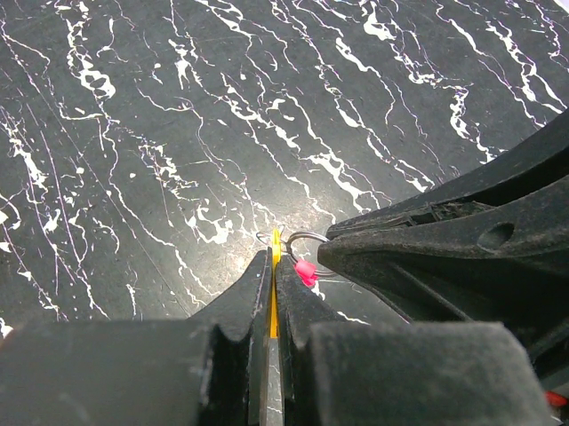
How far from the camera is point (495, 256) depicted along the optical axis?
88mm

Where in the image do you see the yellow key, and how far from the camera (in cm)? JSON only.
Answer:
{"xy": [275, 262], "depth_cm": 12.9}

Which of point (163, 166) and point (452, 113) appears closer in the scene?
point (163, 166)

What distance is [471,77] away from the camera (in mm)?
402

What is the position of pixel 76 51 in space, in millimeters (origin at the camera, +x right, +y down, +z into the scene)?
(-212, -171, 361)

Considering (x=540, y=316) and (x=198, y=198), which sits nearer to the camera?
(x=540, y=316)

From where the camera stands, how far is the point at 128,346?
0.032 m

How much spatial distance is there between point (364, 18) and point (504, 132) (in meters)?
0.209

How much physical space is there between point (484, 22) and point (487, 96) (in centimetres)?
10.7

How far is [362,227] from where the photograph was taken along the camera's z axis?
14.2 centimetres

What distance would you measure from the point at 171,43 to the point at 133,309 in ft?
0.915

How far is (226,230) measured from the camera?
32.5 centimetres

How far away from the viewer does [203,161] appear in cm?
34.1

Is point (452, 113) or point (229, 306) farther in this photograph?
point (452, 113)

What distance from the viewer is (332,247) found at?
14.5 centimetres

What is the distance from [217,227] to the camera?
32.5 centimetres

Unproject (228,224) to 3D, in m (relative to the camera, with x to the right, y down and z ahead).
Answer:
(-0.047, 0.009, 0.326)

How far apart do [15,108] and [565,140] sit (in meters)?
0.423
